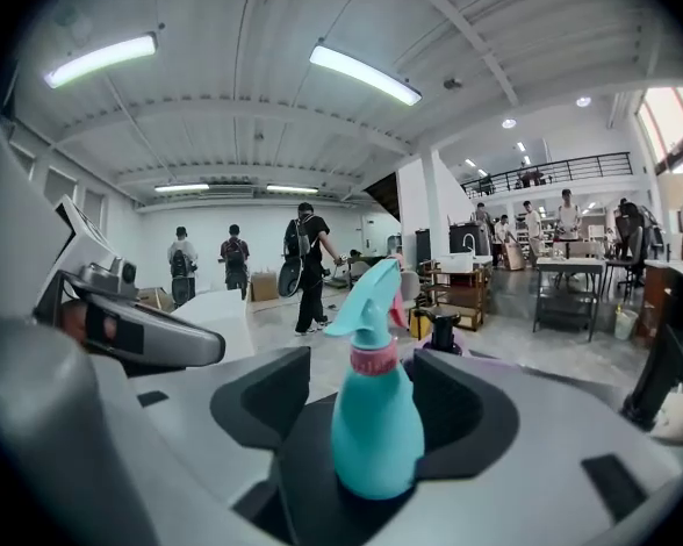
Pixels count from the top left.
- Tell me the distance from the viewpoint to point column 405, row 234.
- about 3.38 m
- Which is farther away in this picture, point column 454, row 301 or point column 289, row 107?
- point column 454, row 301
- What's the distance from my viewpoint to point column 365, row 171?
- about 3.81 m
